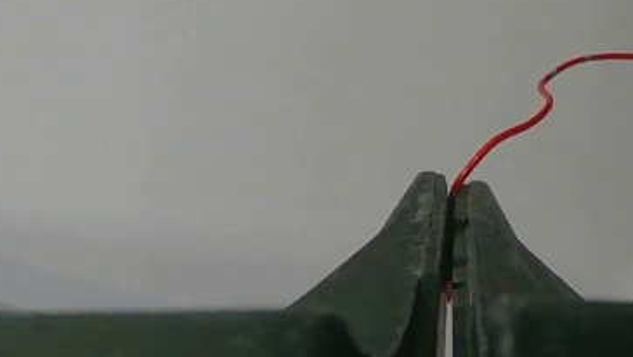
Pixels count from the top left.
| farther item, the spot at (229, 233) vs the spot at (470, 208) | the spot at (229, 233) |
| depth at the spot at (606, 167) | 591 mm |
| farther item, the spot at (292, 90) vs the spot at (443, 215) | the spot at (292, 90) |
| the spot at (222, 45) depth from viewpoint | 527 mm |
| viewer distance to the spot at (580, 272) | 658 mm |
